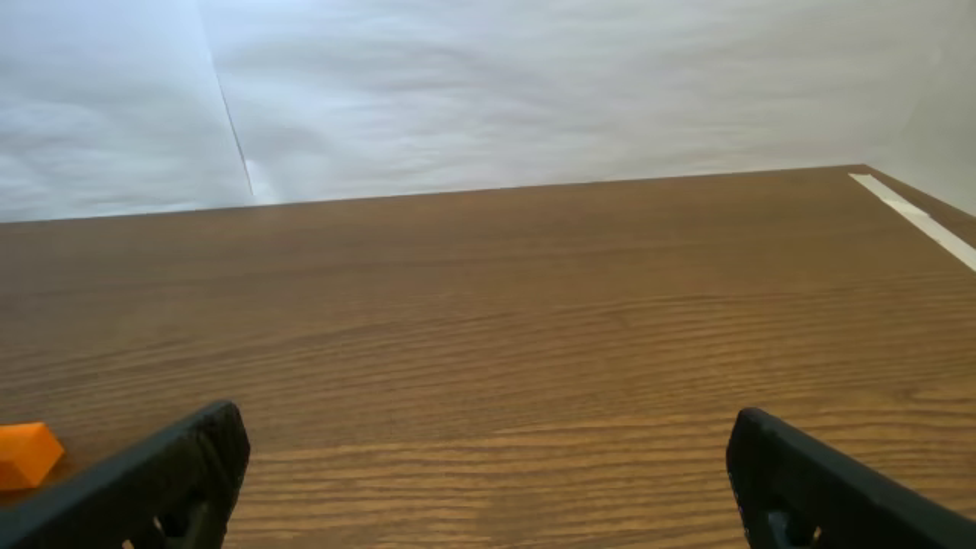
State the lateral offset of the orange cube @ (28, 455) with respect to the gripper tips. Give it in cm.
Left: 27.0 cm
How far does the hand need to go straight ahead to be even with the orange cube @ (28, 455) (cm)?
9.5 cm
